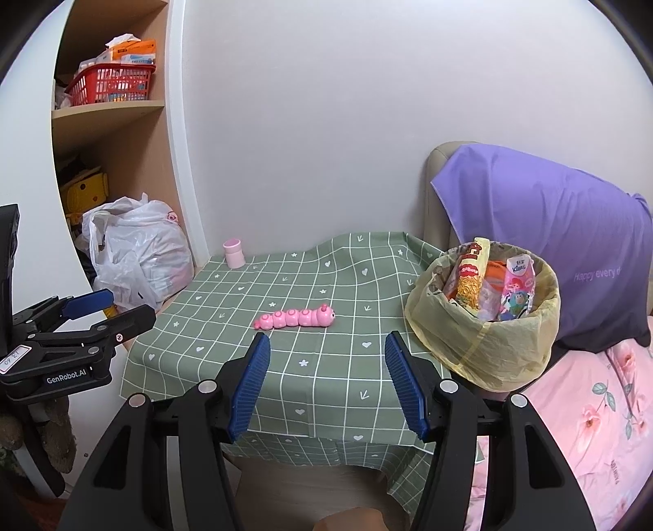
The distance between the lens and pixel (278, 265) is 64.0 centimeters.
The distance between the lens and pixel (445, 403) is 6.9 centimeters.
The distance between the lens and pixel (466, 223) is 46.1 centimeters.
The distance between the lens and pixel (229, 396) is 7.4 centimeters.
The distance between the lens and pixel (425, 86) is 42.0 centimeters.
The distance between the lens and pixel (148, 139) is 46.8 centimeters.
